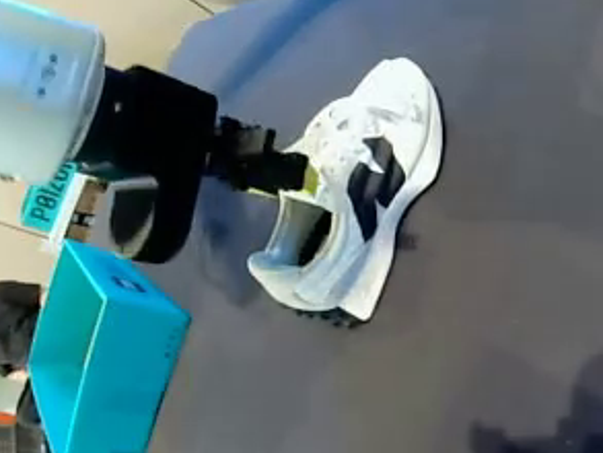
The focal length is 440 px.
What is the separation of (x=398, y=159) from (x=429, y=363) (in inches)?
7.45

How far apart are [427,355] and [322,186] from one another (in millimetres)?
174

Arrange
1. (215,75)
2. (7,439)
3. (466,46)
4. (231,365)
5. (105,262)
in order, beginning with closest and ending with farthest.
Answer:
(466,46) < (231,365) < (105,262) < (215,75) < (7,439)

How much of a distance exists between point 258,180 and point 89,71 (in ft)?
0.481

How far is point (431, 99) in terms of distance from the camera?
41.7cm

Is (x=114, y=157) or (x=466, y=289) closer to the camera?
(x=114, y=157)

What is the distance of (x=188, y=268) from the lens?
678 mm

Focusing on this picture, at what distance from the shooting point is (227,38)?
91.9 centimetres

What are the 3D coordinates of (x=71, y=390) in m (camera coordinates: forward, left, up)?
(0.759, 0.482, -0.314)

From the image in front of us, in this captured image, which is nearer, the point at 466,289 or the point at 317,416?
the point at 466,289

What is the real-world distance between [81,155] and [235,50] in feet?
2.346

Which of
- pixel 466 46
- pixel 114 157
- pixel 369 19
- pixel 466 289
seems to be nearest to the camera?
pixel 114 157

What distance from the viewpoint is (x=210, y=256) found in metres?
0.643

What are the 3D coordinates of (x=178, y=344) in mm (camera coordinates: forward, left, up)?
(618, 188, -173)

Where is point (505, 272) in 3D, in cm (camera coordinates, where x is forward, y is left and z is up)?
(33.8, -17.2, -3.5)

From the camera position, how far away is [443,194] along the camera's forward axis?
40.9 centimetres

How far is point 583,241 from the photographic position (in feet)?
0.982

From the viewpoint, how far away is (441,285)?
37.5 centimetres

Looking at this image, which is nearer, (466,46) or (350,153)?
(350,153)

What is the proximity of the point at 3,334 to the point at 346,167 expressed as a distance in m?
2.066

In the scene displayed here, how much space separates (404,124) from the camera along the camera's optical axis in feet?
1.325

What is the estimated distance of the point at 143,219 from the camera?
0.828ft

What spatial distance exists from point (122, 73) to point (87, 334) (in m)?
0.813
